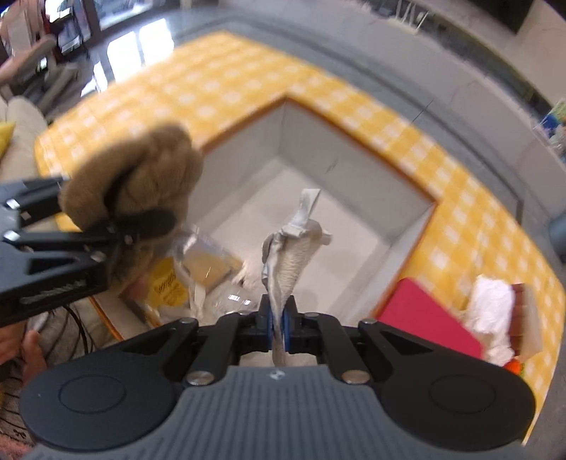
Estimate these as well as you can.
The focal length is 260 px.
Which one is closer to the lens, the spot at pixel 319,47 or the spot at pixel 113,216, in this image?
The spot at pixel 113,216.

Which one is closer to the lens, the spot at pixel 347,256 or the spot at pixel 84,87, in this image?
The spot at pixel 347,256.

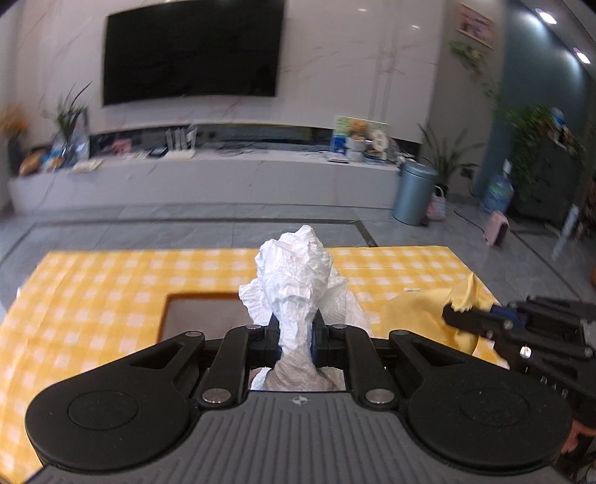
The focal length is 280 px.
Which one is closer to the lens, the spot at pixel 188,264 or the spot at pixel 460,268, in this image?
The spot at pixel 188,264.

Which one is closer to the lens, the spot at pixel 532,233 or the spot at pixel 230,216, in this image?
The spot at pixel 230,216.

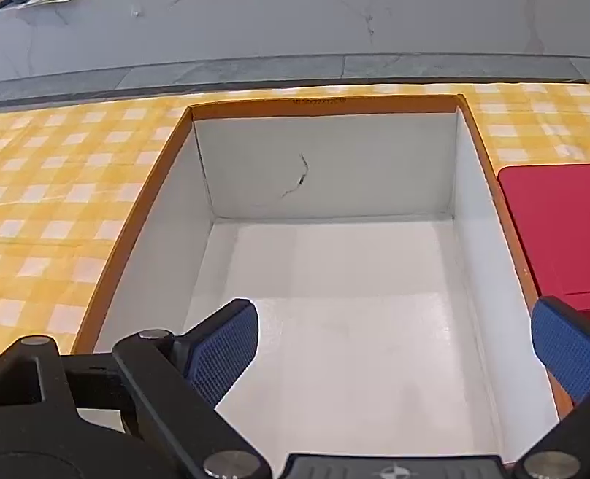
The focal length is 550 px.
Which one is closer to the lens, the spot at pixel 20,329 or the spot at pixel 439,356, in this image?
The spot at pixel 439,356.

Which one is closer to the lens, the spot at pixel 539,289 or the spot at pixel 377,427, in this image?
The spot at pixel 539,289.

